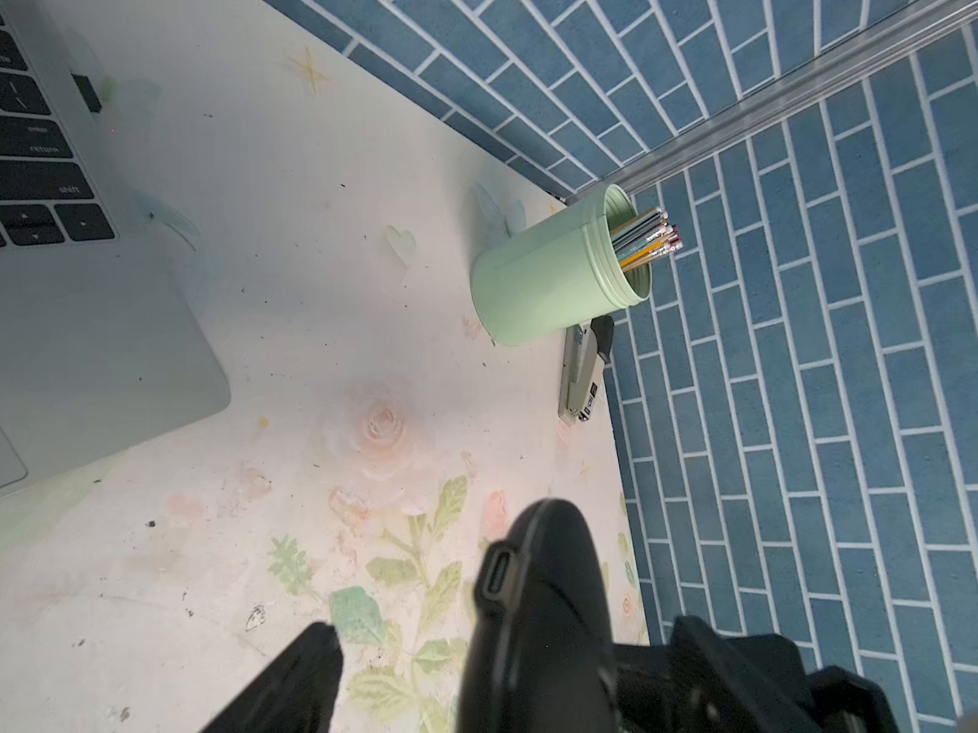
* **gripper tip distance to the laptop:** 22.8 cm
